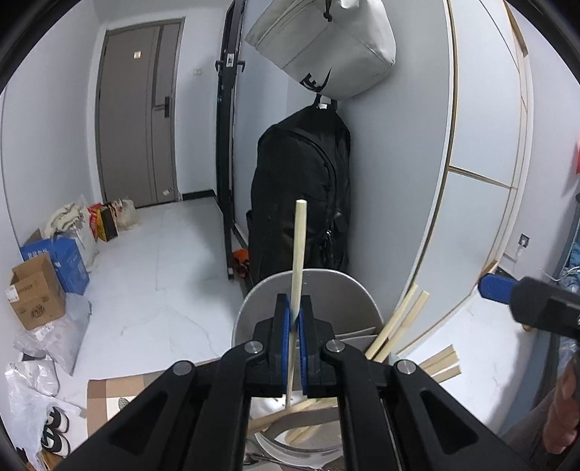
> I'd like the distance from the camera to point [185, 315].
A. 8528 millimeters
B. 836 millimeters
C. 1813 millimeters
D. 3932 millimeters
B
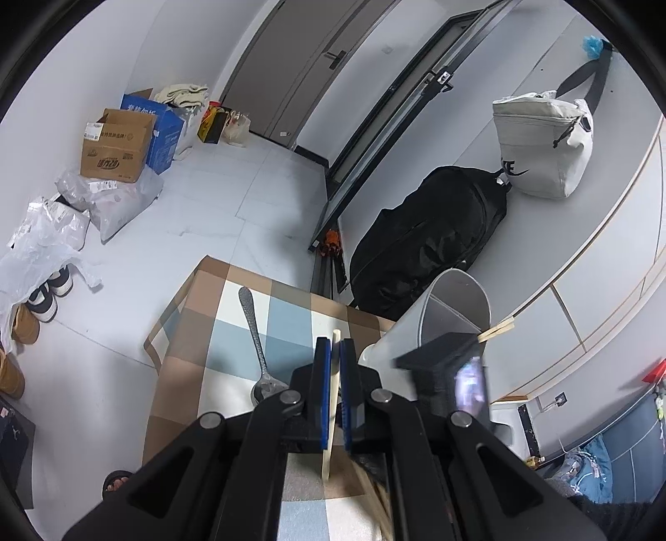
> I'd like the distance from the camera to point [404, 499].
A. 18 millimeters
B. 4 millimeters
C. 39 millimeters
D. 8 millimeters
C
